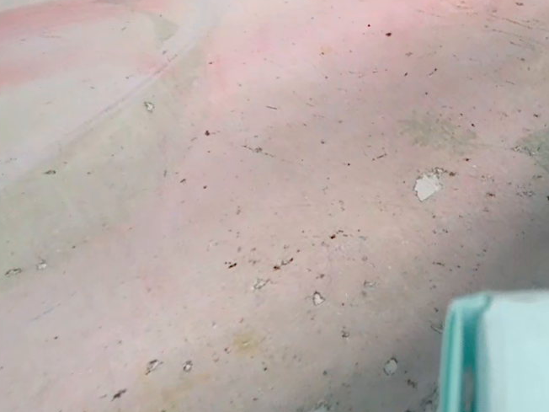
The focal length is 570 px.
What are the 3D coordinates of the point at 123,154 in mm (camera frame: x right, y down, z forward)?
(-58, -20, 275)

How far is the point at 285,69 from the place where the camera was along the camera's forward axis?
292mm

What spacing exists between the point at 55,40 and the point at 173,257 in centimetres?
17.3

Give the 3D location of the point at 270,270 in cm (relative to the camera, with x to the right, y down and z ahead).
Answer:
(0.1, 2.2, 21.2)

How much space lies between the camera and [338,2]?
0.325m

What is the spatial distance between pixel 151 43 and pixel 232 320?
7.04 inches

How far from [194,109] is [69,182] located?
5.7 cm

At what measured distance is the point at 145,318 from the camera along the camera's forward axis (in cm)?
21.3

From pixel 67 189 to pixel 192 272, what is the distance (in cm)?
7.5

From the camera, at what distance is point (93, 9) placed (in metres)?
0.368

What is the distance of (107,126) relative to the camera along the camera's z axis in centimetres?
29.1

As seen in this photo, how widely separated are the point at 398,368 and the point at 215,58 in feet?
0.629

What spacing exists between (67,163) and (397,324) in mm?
162

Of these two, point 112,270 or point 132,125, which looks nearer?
point 112,270

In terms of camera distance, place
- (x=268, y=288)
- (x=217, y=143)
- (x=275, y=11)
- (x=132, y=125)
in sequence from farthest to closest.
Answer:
(x=275, y=11)
(x=132, y=125)
(x=217, y=143)
(x=268, y=288)

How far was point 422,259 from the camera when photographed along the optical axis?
0.197 meters

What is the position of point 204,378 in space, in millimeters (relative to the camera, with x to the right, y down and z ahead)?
(-19, 50, 191)

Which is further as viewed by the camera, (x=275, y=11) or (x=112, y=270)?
(x=275, y=11)

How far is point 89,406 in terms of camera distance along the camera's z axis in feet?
0.645

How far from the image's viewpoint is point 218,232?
0.231 metres

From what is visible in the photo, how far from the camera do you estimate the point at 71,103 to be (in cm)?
30.9

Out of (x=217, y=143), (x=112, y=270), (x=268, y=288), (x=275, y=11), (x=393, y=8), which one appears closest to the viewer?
(x=268, y=288)

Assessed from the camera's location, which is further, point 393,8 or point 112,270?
point 393,8
